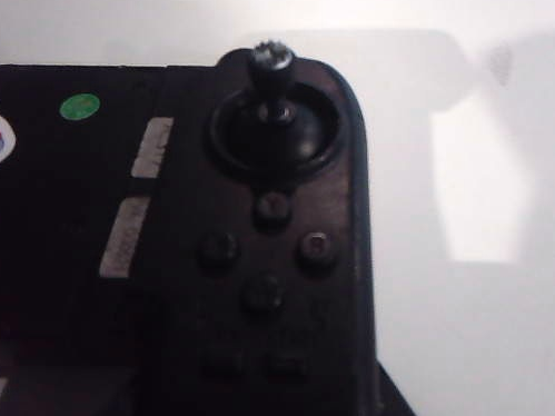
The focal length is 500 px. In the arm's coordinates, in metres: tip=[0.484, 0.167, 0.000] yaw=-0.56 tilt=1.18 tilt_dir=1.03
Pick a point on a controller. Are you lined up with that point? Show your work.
Controller: pixel (161, 220)
Spot straight below the gripper: (262, 365)
Error right in the picture ≈ -0.018 m
Error up in the picture ≈ 0.022 m
Picture right, in the arm's axes = (cos(yaw), sin(yaw)) = (cos(-0.56), sin(-0.56)) = (0.847, -0.531)
Picture up, in the arm's axes = (-sin(yaw), cos(yaw)) = (0.531, 0.847)
Move = error right × picture right + error up × picture up = -0.018 × (0.847, -0.531) + 0.022 × (0.531, 0.847) = (-0.004, 0.028) m
New position = tip + move = (0.484, 0.167) + (-0.004, 0.028) = (0.480, 0.195) m
Length of the move = √((-0.004)² + 0.028²) = 0.028 m
Lined up (within 0.02 m)? 0.028 ≥ 0.02, so no
